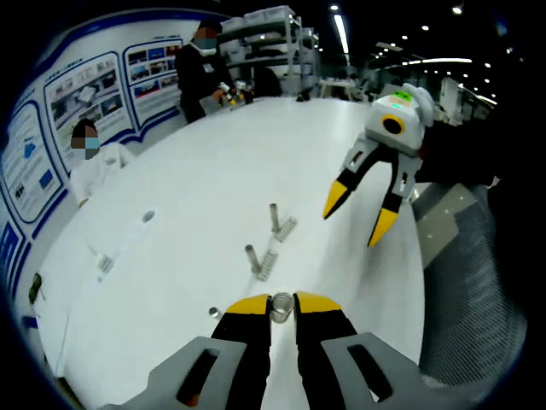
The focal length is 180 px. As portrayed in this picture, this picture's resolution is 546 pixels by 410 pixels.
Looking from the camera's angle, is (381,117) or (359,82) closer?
(381,117)

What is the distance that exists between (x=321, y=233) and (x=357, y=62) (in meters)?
6.230

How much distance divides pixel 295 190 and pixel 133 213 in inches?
17.37

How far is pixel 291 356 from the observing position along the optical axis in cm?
16.7

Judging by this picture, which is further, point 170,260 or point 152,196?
point 152,196

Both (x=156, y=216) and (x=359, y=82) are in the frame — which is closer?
(x=156, y=216)

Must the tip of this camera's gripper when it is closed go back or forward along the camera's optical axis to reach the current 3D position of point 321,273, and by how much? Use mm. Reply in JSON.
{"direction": "forward", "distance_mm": 137}

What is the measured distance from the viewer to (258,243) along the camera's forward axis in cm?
30.2

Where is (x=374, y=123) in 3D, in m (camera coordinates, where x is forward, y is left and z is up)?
(0.171, -0.112, 0.099)

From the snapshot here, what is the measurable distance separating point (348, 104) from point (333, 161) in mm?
1074

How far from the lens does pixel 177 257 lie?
0.933ft

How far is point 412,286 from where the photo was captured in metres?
0.209

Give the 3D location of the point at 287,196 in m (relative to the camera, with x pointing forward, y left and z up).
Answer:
(0.386, -0.020, 0.027)

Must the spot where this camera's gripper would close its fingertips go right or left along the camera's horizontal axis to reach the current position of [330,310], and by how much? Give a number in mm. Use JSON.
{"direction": "right", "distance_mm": 23}

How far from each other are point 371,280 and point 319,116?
0.889 m

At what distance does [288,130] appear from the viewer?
2.305 ft

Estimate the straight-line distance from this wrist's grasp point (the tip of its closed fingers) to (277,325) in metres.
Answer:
0.124

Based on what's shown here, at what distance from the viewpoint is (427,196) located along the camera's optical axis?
292 mm

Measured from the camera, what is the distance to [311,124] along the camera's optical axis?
764 millimetres

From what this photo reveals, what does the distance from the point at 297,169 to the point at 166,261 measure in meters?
0.373

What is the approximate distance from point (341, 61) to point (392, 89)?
15.650ft

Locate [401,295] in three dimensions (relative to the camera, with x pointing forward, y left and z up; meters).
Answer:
(0.203, -0.186, -0.130)

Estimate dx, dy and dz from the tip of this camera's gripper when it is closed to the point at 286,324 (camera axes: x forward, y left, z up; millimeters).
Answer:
(85, -7, -89)

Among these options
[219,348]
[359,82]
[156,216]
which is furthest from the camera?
[359,82]

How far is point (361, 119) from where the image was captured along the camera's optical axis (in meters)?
0.852

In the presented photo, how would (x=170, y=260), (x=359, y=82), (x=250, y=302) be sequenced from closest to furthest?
1. (x=250, y=302)
2. (x=170, y=260)
3. (x=359, y=82)

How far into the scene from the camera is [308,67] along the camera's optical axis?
250.0 centimetres
